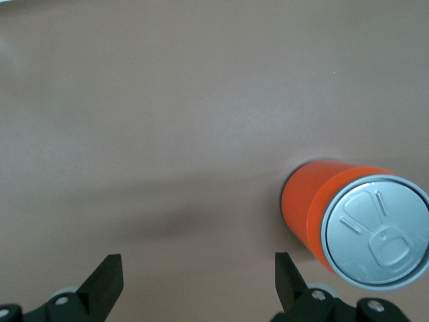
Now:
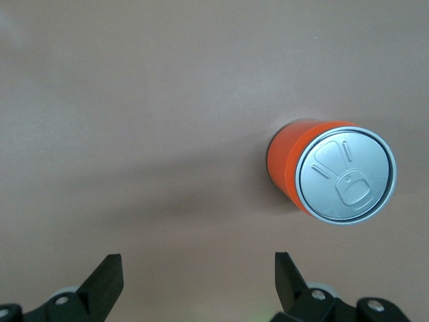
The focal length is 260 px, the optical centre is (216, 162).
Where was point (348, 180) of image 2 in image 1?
[384, 237]
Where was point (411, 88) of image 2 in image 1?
out of view
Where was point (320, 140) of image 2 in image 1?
[350, 189]
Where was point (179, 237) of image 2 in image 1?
[179, 286]
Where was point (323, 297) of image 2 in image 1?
on the gripper
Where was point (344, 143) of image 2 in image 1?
[378, 193]
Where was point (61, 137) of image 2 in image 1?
[55, 169]
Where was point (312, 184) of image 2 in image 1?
[341, 239]
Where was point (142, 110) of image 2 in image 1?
[146, 142]
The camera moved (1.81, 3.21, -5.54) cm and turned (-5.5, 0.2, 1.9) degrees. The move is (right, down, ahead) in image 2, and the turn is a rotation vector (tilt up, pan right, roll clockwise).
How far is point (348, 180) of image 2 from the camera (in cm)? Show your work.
Match in image 1: (384, 237)
Lens distortion: small
Corrected for the turn = (384, 237) rotated by (5.5, -0.2, -1.9) degrees = (381, 205)
Disparity in x = 381 - 348 = 33 px
Pixels from centre = 381 - 216 = 165 px
Depth = (focal length × move right - pixels from centre × move ahead) / disparity = (260 × 1.81 - 165 × (-5.54)) / 33 = (470.6 - (-914.1)) / 33 = 1384.7 / 33 = 42.0 cm
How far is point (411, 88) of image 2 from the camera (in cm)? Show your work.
Match in image 1: out of view, so can't triangulate
Depth by eye ≈ 59.2 cm
